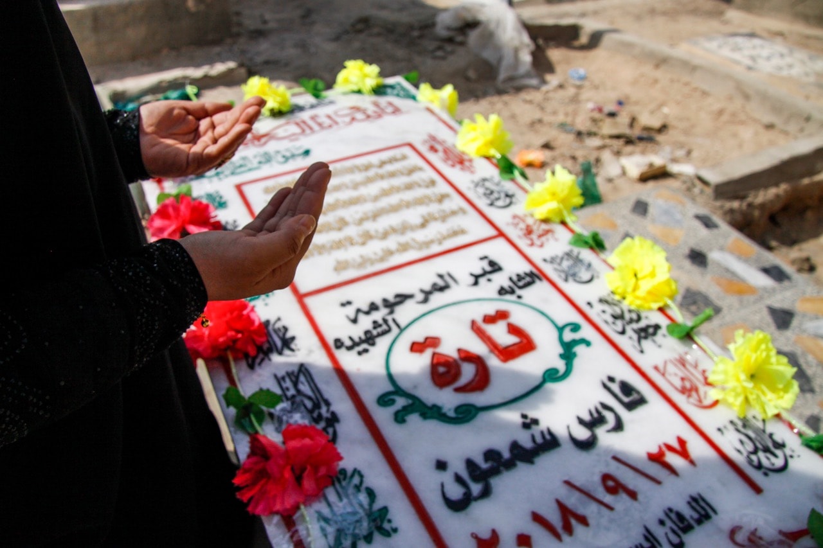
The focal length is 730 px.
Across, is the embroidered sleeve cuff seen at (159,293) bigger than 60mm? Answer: yep
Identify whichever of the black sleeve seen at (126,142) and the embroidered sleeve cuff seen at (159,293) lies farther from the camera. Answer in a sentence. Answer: The black sleeve is the farther one.
